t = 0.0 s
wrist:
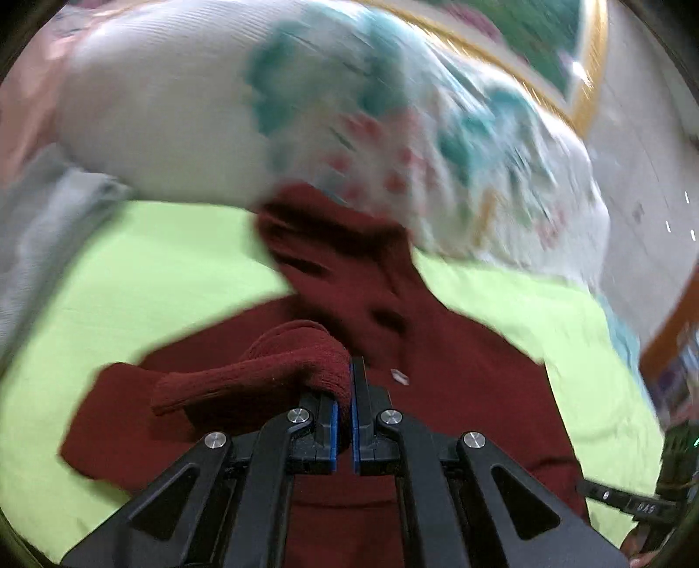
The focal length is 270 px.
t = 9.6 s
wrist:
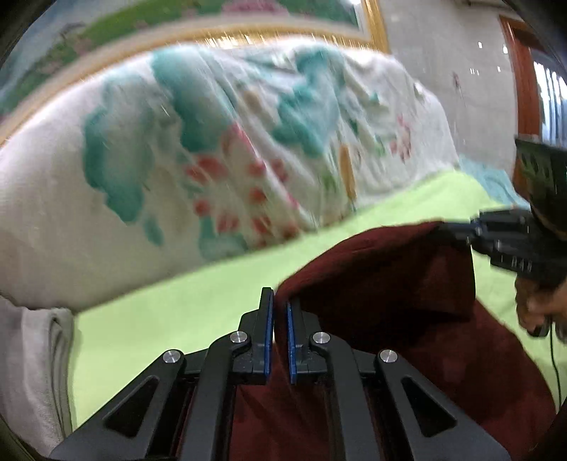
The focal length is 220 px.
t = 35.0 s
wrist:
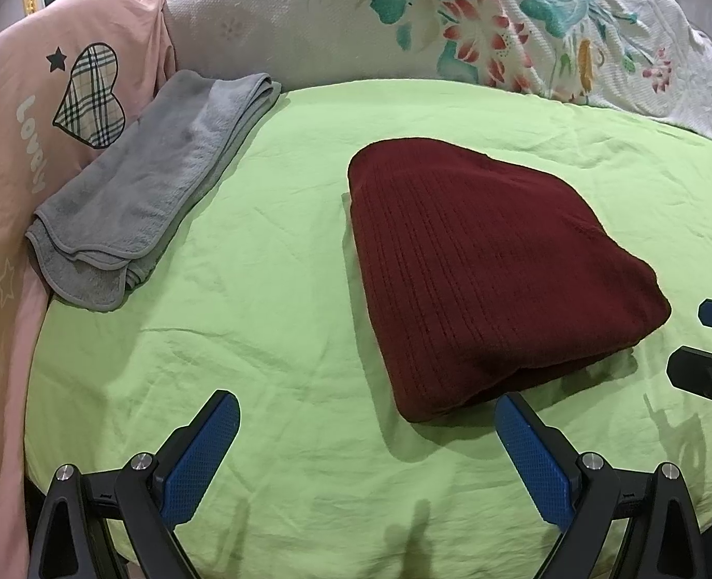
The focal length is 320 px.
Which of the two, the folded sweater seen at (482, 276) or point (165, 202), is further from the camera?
point (165, 202)
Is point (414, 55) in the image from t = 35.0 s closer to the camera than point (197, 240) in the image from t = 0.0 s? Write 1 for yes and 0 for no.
0
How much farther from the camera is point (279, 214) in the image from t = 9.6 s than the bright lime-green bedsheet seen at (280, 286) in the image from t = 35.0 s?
88 millimeters
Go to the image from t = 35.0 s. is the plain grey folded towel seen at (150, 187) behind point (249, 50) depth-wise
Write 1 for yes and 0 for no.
0
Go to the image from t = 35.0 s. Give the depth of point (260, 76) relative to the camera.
approx. 471 millimeters
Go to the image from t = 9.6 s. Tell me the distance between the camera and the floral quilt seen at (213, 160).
approx. 290 millimeters
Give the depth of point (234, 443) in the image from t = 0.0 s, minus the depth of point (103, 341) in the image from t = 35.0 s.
-195 millimeters
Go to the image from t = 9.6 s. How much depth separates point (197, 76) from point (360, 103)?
approx. 172 millimeters
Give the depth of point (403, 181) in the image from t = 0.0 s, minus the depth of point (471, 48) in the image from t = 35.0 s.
-95 millimeters
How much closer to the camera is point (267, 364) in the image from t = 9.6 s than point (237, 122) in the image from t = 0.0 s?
215 millimeters
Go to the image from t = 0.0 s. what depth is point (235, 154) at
approx. 311 millimeters
